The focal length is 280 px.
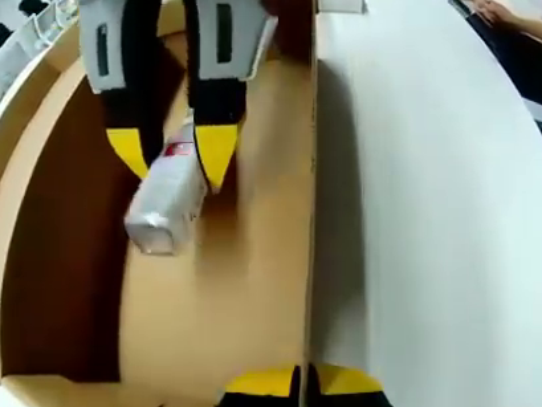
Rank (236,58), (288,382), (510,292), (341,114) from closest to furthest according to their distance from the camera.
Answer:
(288,382) → (236,58) → (510,292) → (341,114)

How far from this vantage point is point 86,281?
0.16 m

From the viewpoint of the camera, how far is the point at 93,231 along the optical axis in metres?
0.17

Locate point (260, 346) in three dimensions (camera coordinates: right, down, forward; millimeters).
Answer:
(-7, 81, 145)

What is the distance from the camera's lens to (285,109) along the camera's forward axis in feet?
0.71

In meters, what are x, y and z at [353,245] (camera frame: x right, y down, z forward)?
(0.050, 0.025, 0.163)

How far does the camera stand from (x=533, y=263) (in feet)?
0.43

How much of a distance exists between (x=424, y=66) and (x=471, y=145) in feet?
0.33

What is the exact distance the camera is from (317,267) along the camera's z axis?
16.1cm

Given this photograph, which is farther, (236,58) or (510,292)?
(510,292)

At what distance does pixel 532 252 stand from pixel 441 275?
3.40 inches

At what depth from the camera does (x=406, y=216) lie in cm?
16.5

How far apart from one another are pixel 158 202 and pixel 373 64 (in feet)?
0.74

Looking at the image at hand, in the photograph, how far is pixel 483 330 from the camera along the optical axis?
123mm

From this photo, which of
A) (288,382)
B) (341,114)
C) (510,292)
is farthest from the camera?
(341,114)

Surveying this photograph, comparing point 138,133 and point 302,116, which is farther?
point 302,116

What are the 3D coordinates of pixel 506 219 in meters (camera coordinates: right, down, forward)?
(0.170, 0.005, 0.150)

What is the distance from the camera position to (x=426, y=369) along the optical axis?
123mm

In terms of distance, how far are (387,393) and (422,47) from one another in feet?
1.06

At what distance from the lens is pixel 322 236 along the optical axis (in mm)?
169

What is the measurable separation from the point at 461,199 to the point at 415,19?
0.879 ft

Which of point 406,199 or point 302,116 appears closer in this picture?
point 406,199

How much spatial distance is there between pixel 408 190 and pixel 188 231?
14.0 centimetres
